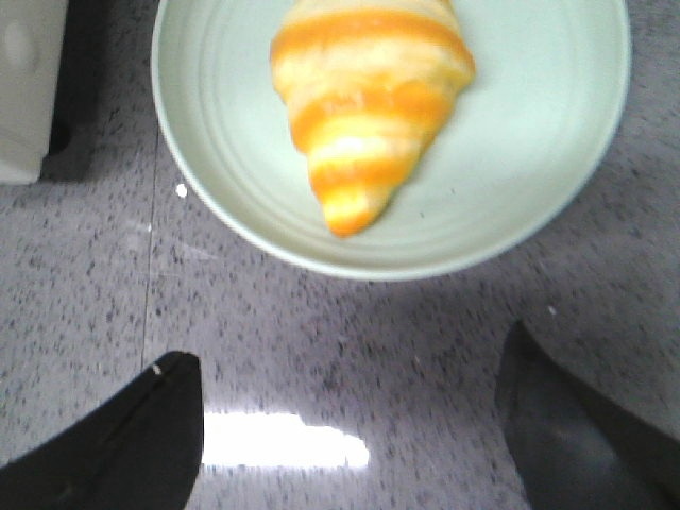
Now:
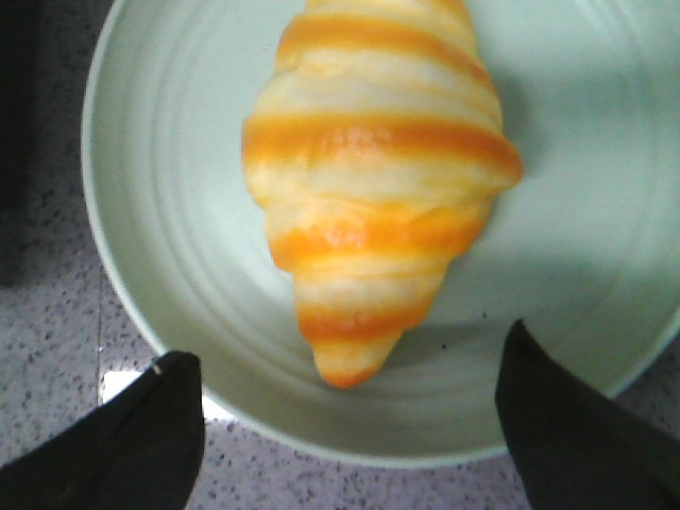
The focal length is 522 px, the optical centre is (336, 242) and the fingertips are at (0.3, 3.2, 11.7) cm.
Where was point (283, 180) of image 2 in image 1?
[303, 65]
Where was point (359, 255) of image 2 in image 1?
[358, 115]
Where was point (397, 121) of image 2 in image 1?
[384, 13]
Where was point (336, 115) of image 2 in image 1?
[341, 12]
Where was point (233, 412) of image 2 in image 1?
[262, 245]
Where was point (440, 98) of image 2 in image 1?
[415, 2]
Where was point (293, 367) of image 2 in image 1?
[307, 230]
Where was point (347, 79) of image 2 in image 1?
out of view
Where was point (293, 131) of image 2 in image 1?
[311, 27]
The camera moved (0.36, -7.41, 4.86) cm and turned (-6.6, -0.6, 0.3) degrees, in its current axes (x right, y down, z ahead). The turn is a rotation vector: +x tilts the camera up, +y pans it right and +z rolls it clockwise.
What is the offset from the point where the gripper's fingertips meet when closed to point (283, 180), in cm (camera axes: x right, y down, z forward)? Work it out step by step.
Same point in image 1: (303, 65)
Lens distortion: small
Without the rotation = (303, 65) rotated by (6.6, 0.6, -0.3) degrees = (306, -5)
Parallax in y = -5 - 180 = -185 px
Pixels from centre = -5 - 242 = -247 px
Depth = (focal length · move down - pixels from centre · move ahead) / parallax = (522 · (-7.41) - (-247) · 4.86) / (-185) = (-3868.02 - (-1200.42)) / (-185) = -2667.6 / (-185) = 14.4 cm
Right of the camera = (x - centre x) · depth / focal length = (283 - 336) · 14.4 / 522 = -1.5 cm
Down from the camera = (y - centre y) · depth / focal length = (180 - 242) · 14.4 / 522 = -1.7 cm
Offset = (right, down, depth) - fingertips = (-1.5, -1.7, 14.4) - (0.3, 3.2, 11.7) = (-1.8, -4.9, 2.7) cm
If I closed now, would that point be between the fingertips? no
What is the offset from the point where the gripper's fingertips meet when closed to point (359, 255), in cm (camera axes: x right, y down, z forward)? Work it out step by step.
Same point in image 1: (358, 115)
Lens distortion: small
Without the rotation = (358, 115) rotated by (6.6, 0.6, -0.3) degrees = (364, 49)
Parallax in y = 49 - 255 = -206 px
Pixels from centre = 49 - 242 = -193 px
Depth = (focal length · move down - pixels from centre · move ahead) / parallax = (522 · (-7.41) - (-193) · 4.86) / (-206) = (-3868.02 - (-937.98)) / (-206) = -2930.04 / (-206) = 14.2 cm
Right of the camera = (x - centre x) · depth / focal length = (359 - 336) · 14.2 / 522 = 0.6 cm
Down from the camera = (y - centre y) · depth / focal length = (255 - 242) · 14.2 / 522 = 0.4 cm
Offset = (right, down, depth) - fingertips = (0.6, 0.4, 14.2) - (0.3, 3.2, 11.7) = (0.3, -2.8, 2.5) cm
If I closed now, would that point be between the fingertips? no
